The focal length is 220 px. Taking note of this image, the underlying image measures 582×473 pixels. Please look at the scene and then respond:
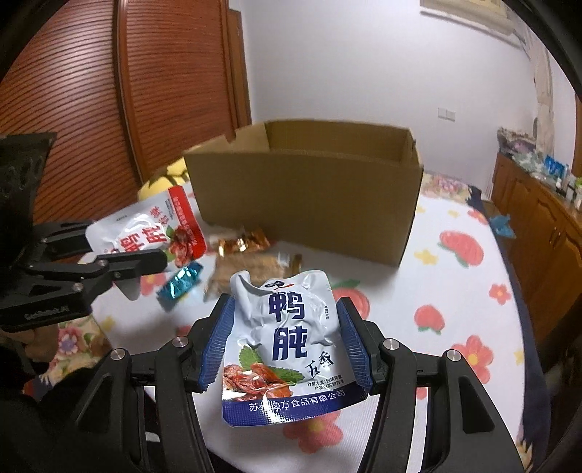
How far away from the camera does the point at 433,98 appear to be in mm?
1304

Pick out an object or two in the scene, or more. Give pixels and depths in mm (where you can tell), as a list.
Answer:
- blue-banded pouch (287, 341): 95 mm
- brown cracker pack (249, 266)
- gold-foil sweet (244, 241): 280 mm
- teal candy wrapper (180, 283): 229 mm

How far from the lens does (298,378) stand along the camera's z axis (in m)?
0.086

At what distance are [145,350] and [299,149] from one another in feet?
1.440

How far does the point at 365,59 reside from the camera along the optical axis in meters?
1.370

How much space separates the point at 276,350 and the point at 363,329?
39 millimetres

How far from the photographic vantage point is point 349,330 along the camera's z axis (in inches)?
3.63

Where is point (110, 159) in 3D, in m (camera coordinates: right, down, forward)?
(-0.711, -0.330, 0.660)

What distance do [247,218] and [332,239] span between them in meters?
0.118

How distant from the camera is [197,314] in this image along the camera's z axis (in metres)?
0.213

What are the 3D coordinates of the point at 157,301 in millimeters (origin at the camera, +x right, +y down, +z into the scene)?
(-150, 72, 227)

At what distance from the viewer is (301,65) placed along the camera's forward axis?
163.8cm

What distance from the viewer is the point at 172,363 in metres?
0.062

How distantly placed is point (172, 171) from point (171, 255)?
693 mm

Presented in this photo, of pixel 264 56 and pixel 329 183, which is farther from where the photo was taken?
pixel 264 56

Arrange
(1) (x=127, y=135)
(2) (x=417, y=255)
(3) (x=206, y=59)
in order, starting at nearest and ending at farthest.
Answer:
(2) (x=417, y=255)
(1) (x=127, y=135)
(3) (x=206, y=59)

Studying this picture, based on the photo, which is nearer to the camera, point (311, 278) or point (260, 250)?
point (311, 278)

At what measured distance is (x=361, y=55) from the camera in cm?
135.9
